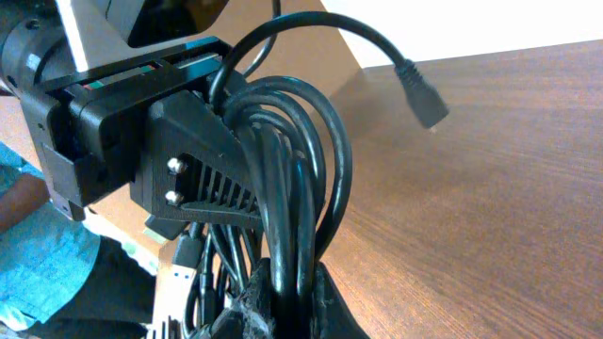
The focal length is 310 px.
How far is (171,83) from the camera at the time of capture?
0.413ft

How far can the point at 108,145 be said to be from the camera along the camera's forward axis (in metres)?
0.108

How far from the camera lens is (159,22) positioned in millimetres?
106

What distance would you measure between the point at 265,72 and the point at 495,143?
1.987 ft

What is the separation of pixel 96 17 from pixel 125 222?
2.578 ft

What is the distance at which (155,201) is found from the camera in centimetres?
14.1

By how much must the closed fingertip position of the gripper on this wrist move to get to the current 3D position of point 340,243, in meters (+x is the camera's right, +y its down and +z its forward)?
(0.059, 0.070, 0.333)

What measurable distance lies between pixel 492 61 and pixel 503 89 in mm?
107

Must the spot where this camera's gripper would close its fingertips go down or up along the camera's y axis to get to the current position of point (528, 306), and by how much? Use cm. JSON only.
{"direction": "down", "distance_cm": 7.7}

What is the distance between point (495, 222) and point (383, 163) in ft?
0.704

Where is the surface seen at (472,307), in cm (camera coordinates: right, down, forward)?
(15.3, 12.3, 26.8)

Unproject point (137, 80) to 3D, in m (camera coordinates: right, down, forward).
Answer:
(-0.064, -0.035, 0.120)

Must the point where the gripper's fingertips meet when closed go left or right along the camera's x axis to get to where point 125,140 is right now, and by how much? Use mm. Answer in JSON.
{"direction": "left", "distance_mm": 64}

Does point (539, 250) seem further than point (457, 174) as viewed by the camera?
No

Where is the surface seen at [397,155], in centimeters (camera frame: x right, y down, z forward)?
(16.2, -2.0, 50.3)

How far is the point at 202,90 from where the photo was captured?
0.142 meters

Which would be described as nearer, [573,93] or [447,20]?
[573,93]

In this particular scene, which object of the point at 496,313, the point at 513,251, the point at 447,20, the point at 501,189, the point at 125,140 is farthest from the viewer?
the point at 447,20

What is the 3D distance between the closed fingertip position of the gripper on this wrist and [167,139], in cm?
7.3

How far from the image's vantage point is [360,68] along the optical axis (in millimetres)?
939

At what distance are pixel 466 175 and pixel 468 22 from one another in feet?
1.115

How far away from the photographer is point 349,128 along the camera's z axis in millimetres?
687

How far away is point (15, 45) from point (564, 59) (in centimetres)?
59.4

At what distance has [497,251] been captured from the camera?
0.953 feet

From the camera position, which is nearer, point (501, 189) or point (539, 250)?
point (539, 250)

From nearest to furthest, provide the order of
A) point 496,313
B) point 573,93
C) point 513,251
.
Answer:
point 496,313 < point 513,251 < point 573,93

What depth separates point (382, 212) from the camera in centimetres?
42.4
